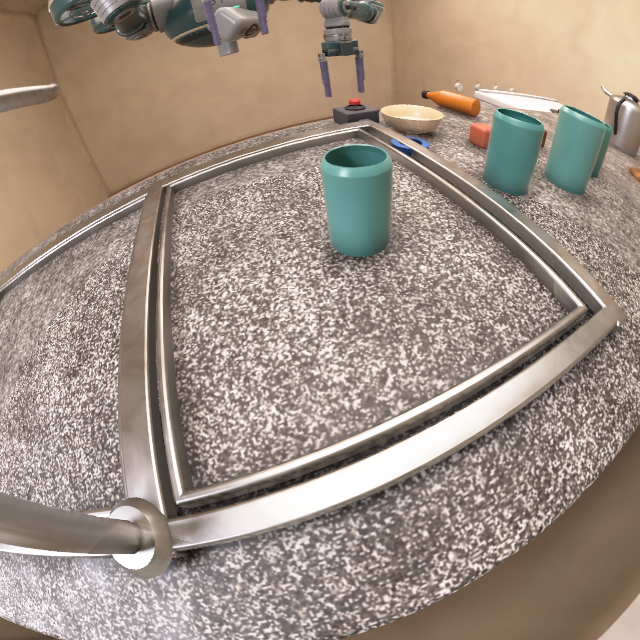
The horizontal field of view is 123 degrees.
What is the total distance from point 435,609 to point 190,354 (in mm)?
966

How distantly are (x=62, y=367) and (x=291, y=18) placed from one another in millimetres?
4111

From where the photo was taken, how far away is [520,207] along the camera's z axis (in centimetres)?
37.7

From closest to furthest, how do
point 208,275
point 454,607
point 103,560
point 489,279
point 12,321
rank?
point 103,560, point 489,279, point 208,275, point 12,321, point 454,607

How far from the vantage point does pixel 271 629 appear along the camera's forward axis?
0.432 ft

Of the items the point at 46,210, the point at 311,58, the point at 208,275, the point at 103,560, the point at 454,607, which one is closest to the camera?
the point at 103,560

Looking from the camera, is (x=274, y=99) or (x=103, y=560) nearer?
(x=103, y=560)

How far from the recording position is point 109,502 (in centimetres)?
19.5

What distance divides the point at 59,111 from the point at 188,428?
398.8 cm

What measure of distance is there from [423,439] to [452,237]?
10.32 inches

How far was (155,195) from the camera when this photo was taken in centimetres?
49.0

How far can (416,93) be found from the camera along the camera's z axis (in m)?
3.010

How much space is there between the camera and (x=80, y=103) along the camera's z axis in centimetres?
202.1

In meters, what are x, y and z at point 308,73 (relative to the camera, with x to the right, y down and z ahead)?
(-0.146, -3.124, 2.890)

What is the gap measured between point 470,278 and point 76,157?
3.945m

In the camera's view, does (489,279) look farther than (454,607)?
No

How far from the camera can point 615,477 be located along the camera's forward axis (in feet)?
1.806

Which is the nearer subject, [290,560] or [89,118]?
[290,560]

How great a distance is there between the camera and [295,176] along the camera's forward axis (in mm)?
486

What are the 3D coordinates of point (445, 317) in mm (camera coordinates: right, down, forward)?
(123, -2, 276)

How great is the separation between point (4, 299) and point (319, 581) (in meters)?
0.876

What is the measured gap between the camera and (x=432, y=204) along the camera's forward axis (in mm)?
392

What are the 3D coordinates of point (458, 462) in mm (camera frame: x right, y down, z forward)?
(107, 110, 196)
